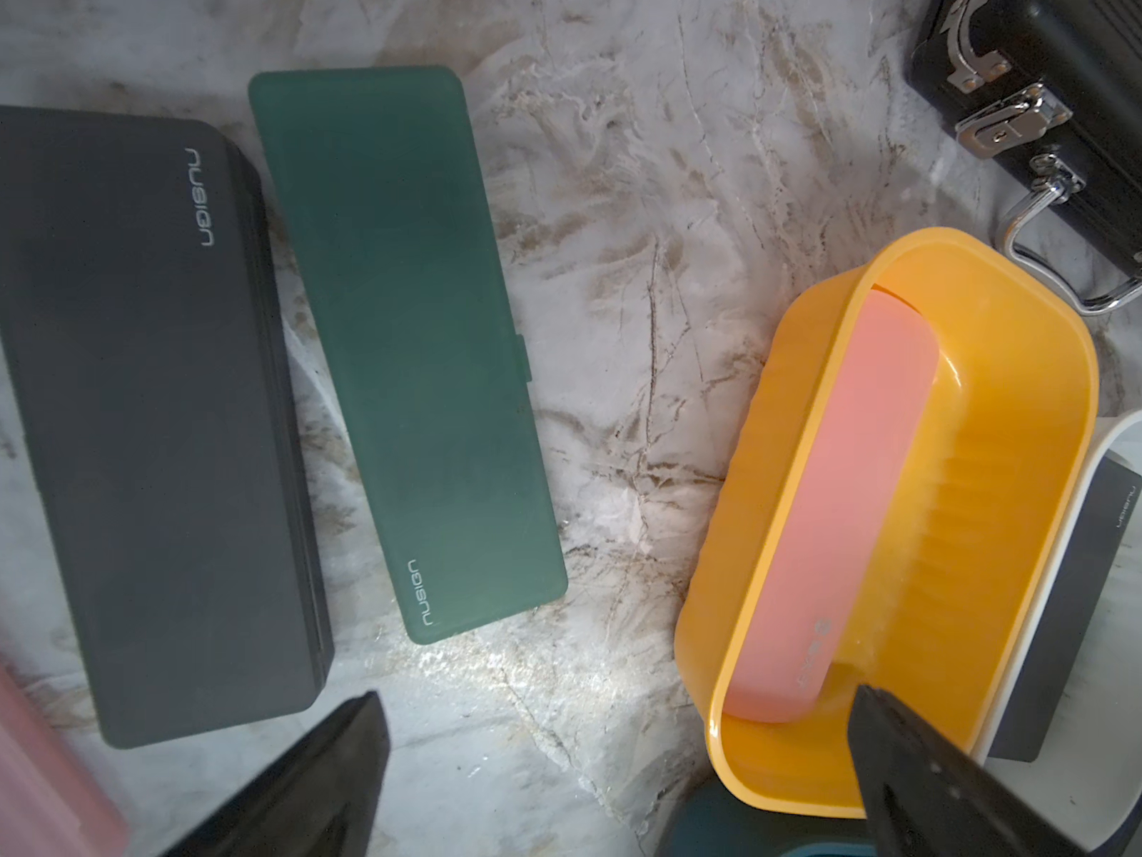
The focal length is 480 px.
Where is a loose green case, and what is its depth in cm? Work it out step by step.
Position in the image: (409, 357)
Edge pixels: (327, 363), (510, 311)
Size in pixels = sqrt((510 - 327)**2 + (363 - 311)**2) = 190 px
Actual size ~ 6.7 cm
Distance = focal length * actual size / size in pixels = 480 * 6.7 / 190 = 16.9 cm
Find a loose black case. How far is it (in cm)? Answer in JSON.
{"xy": [142, 416], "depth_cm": 15.6}
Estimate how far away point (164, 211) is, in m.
0.150
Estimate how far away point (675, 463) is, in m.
0.245
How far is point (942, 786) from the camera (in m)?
0.068
